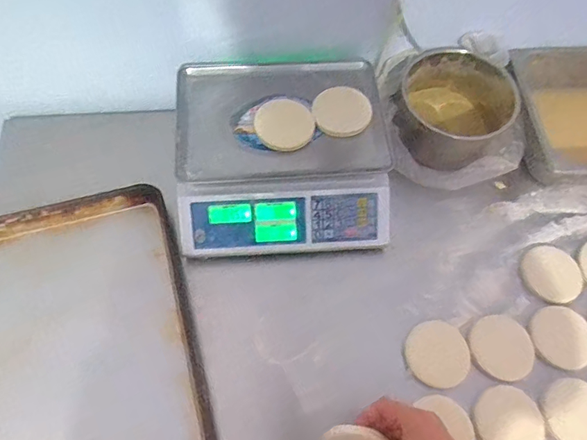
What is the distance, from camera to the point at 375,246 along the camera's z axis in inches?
28.90

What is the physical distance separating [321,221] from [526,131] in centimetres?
42.5

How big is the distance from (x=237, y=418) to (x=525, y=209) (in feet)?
1.990

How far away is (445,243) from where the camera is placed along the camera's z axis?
2.491ft

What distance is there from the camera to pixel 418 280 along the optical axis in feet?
2.436

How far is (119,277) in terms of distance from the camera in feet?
2.352

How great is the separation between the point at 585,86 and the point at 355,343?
0.812 meters

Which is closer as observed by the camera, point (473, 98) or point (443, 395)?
point (443, 395)

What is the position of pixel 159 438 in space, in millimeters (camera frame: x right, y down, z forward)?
(-190, 312, 643)

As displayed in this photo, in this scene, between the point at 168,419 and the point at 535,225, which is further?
the point at 535,225

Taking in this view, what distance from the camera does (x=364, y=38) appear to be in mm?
756

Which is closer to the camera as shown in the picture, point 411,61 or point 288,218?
point 288,218

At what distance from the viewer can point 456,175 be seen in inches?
30.65

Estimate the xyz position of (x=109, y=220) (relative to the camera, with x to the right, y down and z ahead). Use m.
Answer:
(-0.303, 0.001, 0.744)

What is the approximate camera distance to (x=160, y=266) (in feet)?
2.382

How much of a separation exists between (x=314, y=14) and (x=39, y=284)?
2.049 feet

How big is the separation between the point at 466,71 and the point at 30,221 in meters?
0.803

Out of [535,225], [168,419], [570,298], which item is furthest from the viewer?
[535,225]

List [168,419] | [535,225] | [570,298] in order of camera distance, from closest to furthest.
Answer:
[168,419]
[570,298]
[535,225]

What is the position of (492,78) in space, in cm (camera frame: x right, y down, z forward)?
(35.7, -25.3, 81.0)

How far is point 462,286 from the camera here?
741 millimetres

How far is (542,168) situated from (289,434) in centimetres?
62.4

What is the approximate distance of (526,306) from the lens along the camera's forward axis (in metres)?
0.724
